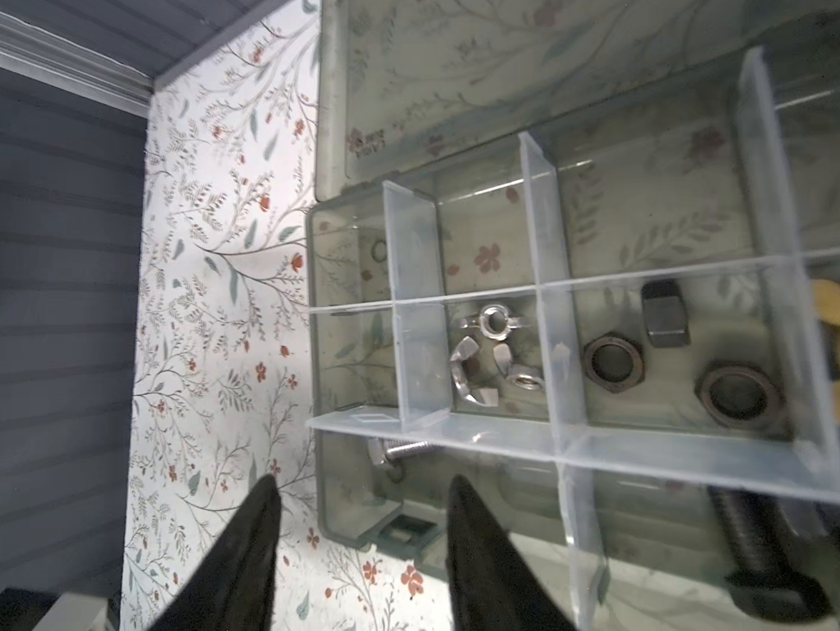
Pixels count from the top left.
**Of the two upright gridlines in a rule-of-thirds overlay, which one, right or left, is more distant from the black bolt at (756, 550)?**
Left

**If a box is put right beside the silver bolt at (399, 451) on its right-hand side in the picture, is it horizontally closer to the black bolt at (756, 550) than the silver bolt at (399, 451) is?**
Yes

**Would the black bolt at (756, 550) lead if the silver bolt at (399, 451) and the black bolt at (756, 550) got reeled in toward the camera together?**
Yes

